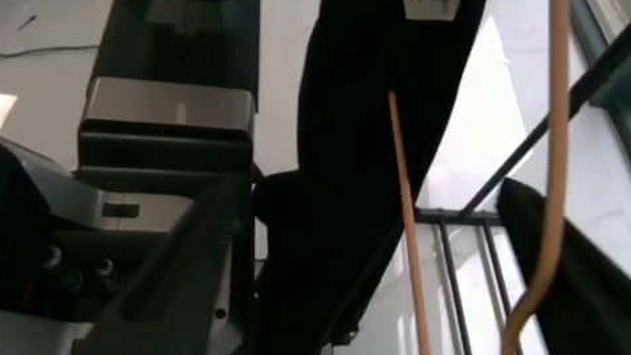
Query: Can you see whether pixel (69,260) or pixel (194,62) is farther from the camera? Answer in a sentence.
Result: It would be pixel (194,62).
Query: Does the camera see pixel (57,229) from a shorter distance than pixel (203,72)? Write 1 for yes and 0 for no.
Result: 1
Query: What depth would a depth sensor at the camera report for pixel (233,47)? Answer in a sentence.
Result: I'd estimate 41.2 centimetres.
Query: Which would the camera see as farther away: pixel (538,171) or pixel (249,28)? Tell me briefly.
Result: Pixel (538,171).
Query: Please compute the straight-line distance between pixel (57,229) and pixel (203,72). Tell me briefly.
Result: Somewhere around 18.4 centimetres.
